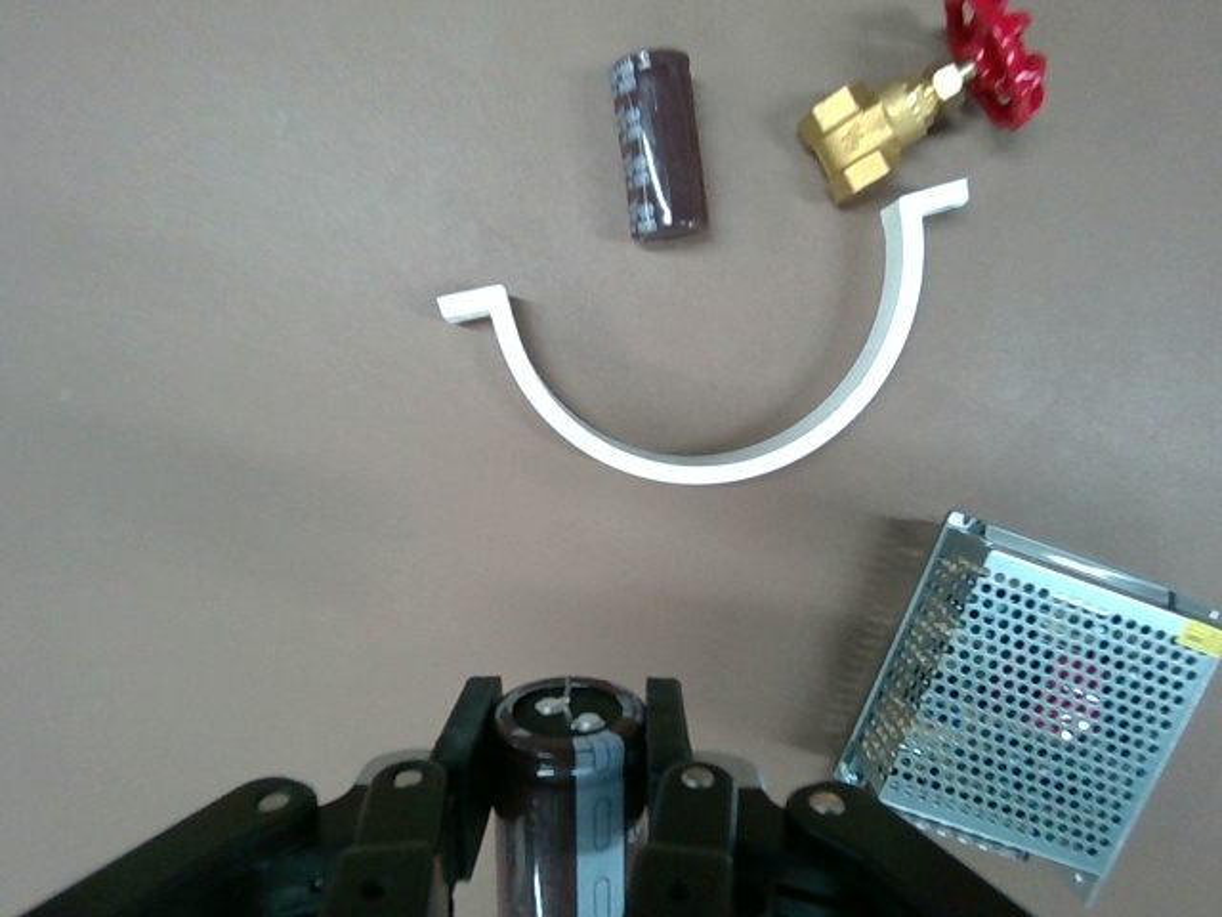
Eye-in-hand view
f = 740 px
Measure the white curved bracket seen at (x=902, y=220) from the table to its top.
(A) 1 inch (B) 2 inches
A
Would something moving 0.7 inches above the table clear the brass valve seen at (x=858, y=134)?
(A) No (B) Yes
A
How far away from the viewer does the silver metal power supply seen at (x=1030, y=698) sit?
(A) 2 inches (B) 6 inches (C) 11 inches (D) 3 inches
C
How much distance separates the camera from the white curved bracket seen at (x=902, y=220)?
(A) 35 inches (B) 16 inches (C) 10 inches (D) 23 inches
C
